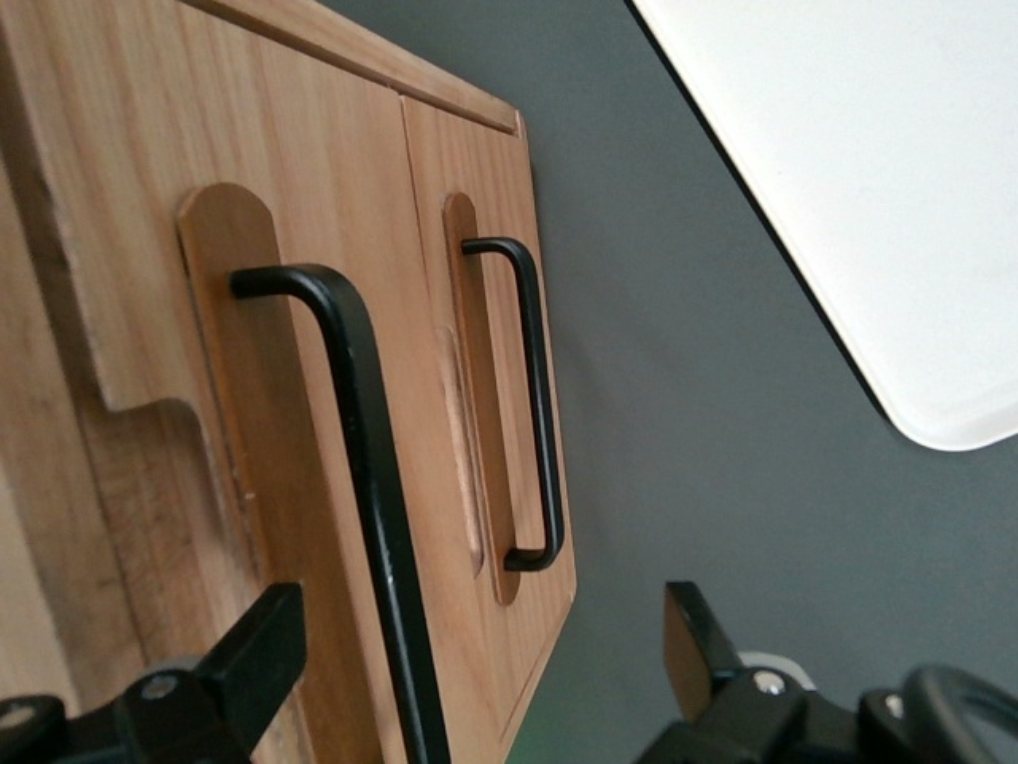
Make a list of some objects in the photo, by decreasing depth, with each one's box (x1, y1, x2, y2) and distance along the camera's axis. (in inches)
white board: [633, 0, 1018, 450], 12.8 in
wooden cabinet: [0, 0, 576, 764], 5.5 in

